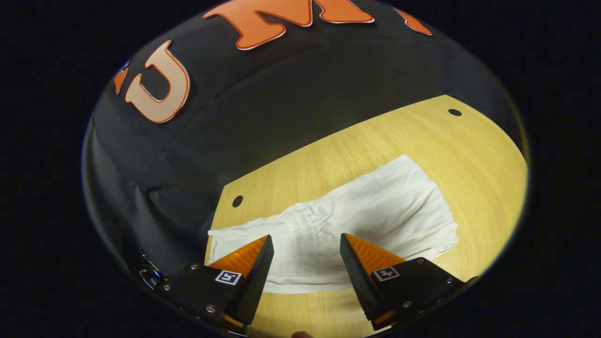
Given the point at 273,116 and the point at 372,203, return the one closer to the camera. the point at 372,203
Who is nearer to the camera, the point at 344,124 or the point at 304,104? the point at 304,104
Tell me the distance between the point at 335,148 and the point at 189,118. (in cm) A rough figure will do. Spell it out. forty-five centimetres
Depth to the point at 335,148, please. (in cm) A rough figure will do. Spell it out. forty-four centimetres
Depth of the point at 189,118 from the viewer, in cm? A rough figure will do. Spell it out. thirty-two centimetres
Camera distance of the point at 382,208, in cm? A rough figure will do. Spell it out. twenty-three centimetres
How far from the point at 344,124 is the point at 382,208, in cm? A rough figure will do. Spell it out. thirty-two centimetres
